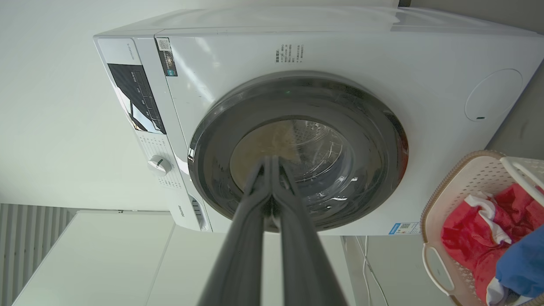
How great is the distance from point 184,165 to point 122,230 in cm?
129.8

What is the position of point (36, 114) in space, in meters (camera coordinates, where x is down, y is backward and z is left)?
(-0.214, -1.123, 1.310)

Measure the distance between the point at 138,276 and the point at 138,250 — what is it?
17.3 centimetres

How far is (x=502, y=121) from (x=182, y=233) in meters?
1.552

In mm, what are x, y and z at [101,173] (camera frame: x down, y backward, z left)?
(136, -1386, 1128)

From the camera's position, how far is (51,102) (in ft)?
3.523

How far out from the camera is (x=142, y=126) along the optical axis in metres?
0.484

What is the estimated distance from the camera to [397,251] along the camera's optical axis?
0.933 meters

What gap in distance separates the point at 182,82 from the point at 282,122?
8.51 inches

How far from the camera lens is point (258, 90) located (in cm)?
36.4

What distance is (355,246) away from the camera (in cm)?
140.6

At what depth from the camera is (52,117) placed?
1.129 m

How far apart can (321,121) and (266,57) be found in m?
0.158

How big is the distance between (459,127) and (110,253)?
5.786ft

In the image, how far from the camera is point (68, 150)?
50.29 inches

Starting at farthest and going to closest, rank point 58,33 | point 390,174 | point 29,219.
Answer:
point 29,219 → point 58,33 → point 390,174

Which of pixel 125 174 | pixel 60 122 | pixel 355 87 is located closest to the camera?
pixel 355 87

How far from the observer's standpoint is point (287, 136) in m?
0.517

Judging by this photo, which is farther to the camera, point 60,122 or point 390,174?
point 60,122

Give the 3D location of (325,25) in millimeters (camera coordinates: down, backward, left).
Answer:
(-225, -377, -94)

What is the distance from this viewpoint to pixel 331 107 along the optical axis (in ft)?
1.277

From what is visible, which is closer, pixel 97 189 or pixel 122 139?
pixel 122 139

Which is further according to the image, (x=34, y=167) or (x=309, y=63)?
(x=34, y=167)
